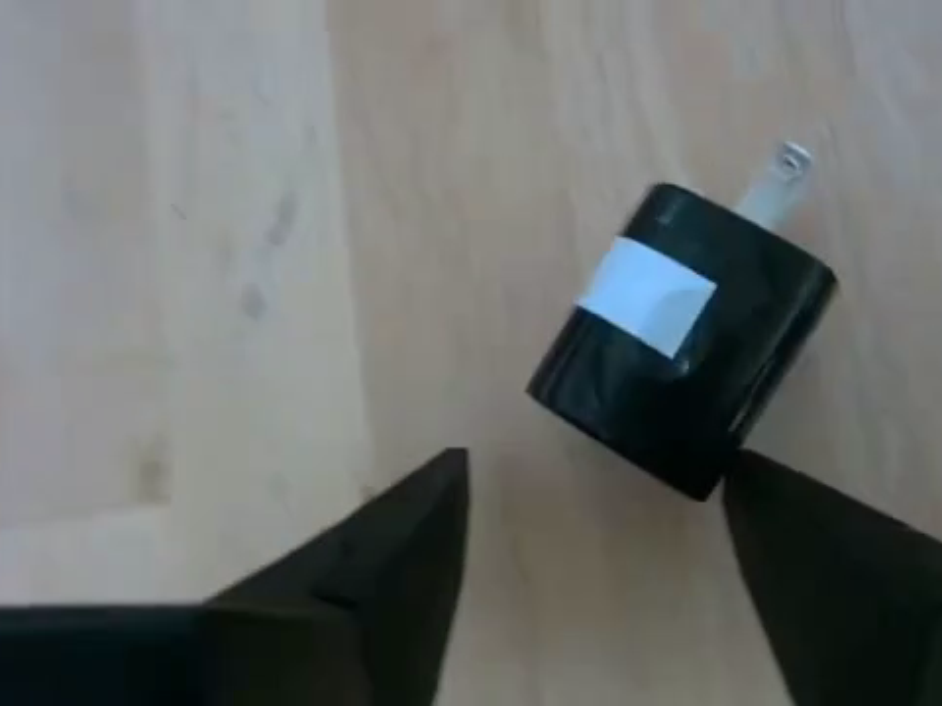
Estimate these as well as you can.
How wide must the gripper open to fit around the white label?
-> 0.6 inches.
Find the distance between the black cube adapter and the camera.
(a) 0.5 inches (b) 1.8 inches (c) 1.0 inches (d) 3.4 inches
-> d
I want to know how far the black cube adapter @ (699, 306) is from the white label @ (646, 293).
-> 0.3 inches.
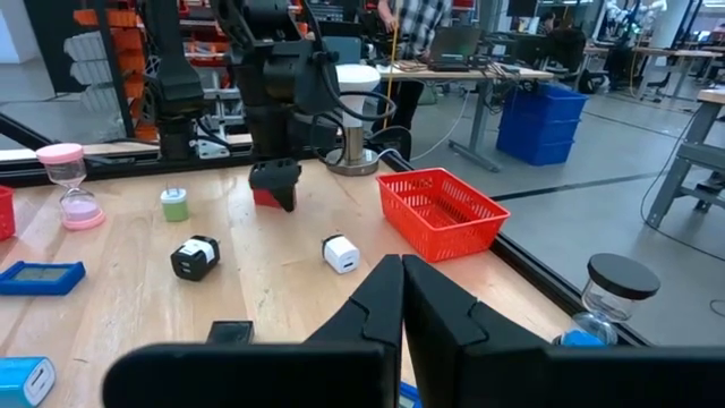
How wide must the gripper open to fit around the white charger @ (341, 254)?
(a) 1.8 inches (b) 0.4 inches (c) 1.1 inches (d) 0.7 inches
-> a
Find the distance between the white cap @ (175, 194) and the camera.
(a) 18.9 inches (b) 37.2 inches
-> a
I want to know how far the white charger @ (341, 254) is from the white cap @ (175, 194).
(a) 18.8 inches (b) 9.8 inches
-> b
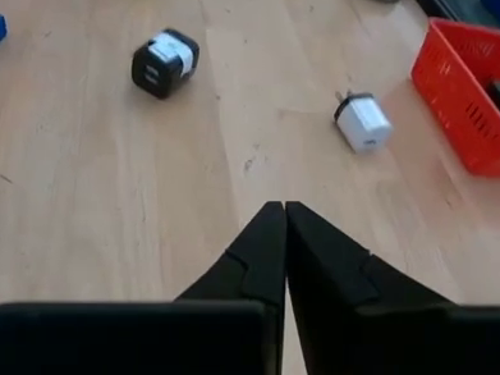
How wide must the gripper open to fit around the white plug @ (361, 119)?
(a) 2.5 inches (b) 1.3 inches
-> b
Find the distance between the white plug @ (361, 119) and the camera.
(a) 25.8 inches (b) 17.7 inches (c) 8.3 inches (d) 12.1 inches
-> d
